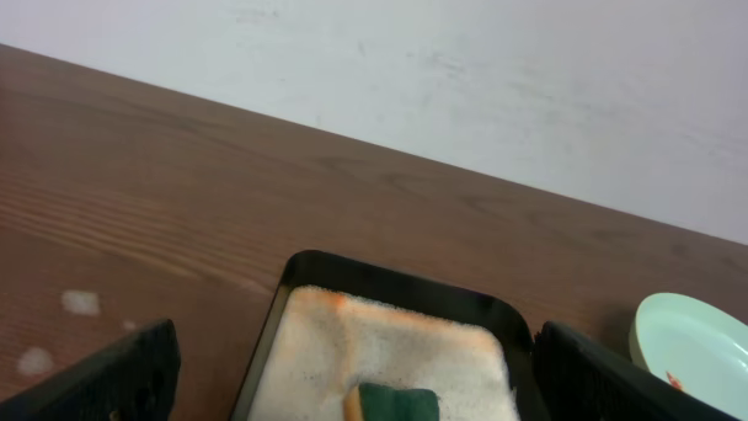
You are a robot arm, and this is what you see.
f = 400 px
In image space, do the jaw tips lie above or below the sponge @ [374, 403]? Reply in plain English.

The jaw tips appear above the sponge @ [374, 403] in the camera image.

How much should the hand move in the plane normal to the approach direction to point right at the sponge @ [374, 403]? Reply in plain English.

To line the gripper up with the sponge @ [374, 403] in its own frame, it should move 1.1 cm to the right and 13.7 cm down.

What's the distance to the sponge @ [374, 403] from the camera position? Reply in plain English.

By my estimate, the sponge @ [374, 403] is 23.3 cm from the camera.

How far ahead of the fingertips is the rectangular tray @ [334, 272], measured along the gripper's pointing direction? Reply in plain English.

For the fingertips to be even with the rectangular tray, the arm must advance 18.7 cm.

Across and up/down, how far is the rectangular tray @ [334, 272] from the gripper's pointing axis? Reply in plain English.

In the tool frame, pointing the fingers straight at the rectangular tray @ [334, 272] calls for a shift of 1.7 cm to the left and 11.8 cm down.

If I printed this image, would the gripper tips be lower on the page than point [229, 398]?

No.

